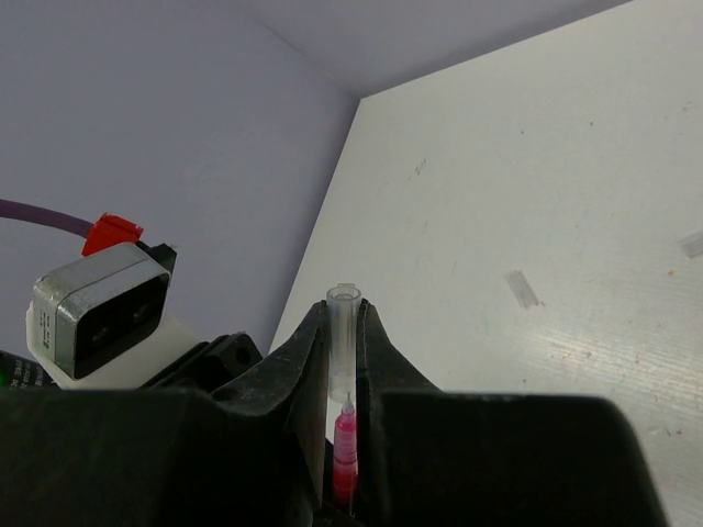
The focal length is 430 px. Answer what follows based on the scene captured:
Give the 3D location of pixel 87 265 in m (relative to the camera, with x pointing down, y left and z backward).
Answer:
(0.001, 0.102, -0.160)

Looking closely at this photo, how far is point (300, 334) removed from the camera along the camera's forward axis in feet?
0.372

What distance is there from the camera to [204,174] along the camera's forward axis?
0.724 m

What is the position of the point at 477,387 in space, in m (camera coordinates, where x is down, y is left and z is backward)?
(0.128, -0.119, -0.439)

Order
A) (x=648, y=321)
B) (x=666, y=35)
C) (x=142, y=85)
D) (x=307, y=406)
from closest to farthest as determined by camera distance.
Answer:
1. (x=307, y=406)
2. (x=648, y=321)
3. (x=666, y=35)
4. (x=142, y=85)

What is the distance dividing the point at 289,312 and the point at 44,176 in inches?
16.66

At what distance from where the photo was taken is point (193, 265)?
72.5cm

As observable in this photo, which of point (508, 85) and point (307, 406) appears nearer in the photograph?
point (307, 406)

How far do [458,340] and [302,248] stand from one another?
1.432ft

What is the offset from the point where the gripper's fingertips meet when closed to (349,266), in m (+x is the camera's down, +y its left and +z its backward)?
(-0.010, 0.011, -0.537)

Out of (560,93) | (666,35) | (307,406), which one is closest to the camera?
(307,406)

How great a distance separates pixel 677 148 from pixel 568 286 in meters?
0.148

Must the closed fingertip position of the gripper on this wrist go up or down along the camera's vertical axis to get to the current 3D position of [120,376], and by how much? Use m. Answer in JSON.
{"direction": "down", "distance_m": 0.030}

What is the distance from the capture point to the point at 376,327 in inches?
4.73

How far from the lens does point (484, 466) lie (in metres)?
0.031

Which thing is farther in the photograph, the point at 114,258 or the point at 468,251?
the point at 468,251

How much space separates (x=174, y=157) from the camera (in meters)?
0.694

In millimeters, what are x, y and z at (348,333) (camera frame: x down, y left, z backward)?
(22, 4, -133)

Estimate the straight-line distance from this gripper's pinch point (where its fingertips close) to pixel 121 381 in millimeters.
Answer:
105

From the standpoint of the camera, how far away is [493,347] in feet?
1.447

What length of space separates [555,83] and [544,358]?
1.036 ft

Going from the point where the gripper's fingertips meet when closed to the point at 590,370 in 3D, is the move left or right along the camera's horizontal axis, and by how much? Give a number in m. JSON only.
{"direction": "right", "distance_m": 0.200}

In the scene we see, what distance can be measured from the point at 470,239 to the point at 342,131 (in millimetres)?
458

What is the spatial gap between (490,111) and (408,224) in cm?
18.4

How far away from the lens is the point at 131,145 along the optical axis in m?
0.659

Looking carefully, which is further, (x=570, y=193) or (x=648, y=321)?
(x=570, y=193)

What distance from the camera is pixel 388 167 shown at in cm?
70.1
